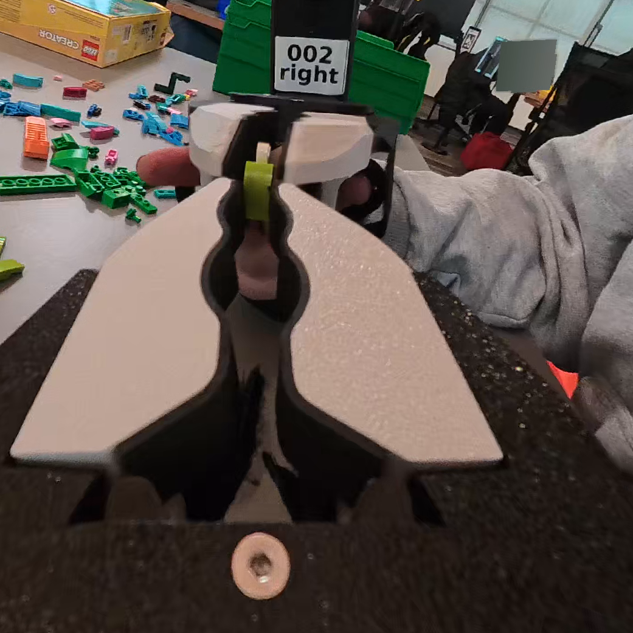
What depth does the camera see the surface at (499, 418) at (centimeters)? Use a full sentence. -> The surface at (499, 418) lies at roughly 7.6 centimeters from the camera.
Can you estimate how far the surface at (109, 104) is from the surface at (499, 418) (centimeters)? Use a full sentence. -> The estimated distance from the surface at (109, 104) to the surface at (499, 418) is 48.8 centimeters.
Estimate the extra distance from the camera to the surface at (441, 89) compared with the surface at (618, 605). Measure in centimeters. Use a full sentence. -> From the camera, the surface at (441, 89) is more distant than the surface at (618, 605) by 438.0 centimeters.
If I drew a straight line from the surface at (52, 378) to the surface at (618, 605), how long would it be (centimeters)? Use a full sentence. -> The surface at (618, 605) lies at a distance from the surface at (52, 378) of about 7.3 centimeters.
